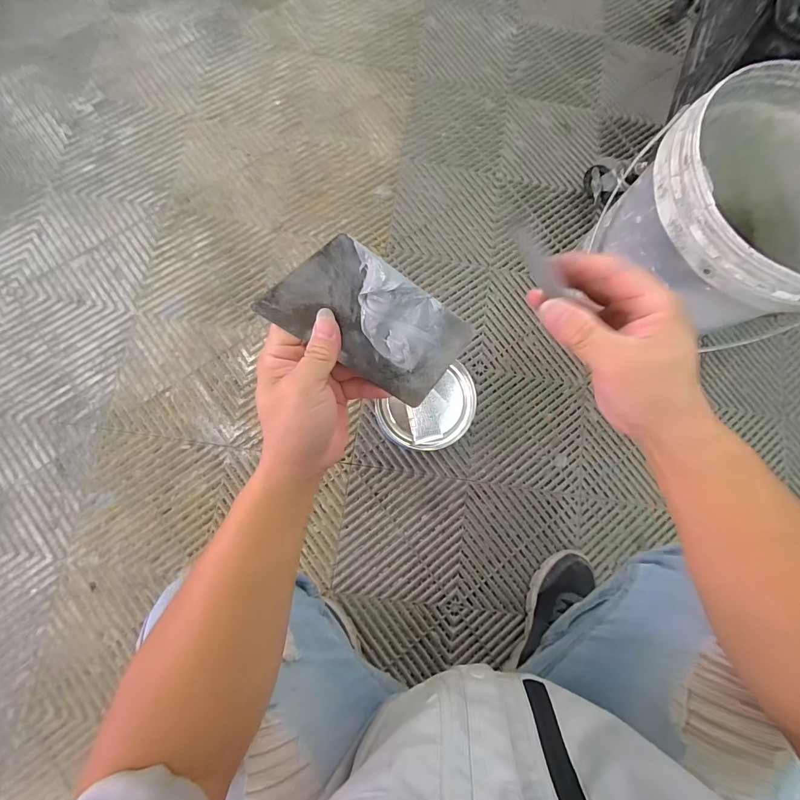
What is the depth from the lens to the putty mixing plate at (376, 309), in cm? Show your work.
Edge pixels: (296, 267), (443, 375)
Real size across the line of sight ≈ 12.3 cm
Size in pixels = √((443 − 296)² + (375 − 267)²) = 182 px
Focal length ≈ 370 px
Depth = focal length × real size / size in pixels = 370 × 12.3 / 182 = 25.0 cm
